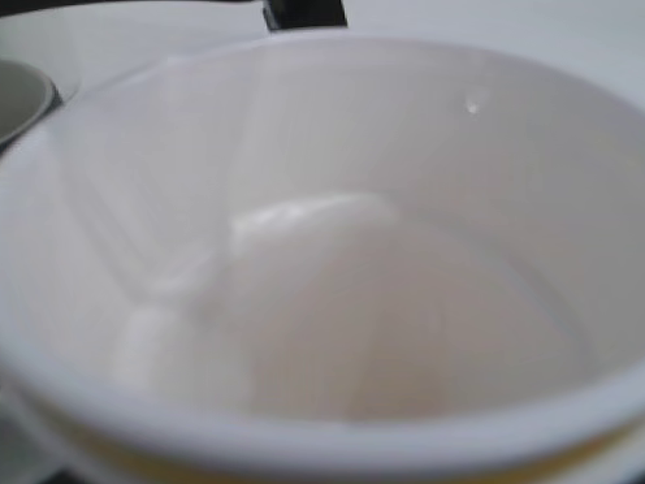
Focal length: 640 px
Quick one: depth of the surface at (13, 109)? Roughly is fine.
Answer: Roughly 22 cm.
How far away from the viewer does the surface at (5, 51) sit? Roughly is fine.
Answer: Roughly 33 cm.
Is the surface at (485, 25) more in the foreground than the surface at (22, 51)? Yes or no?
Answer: No.
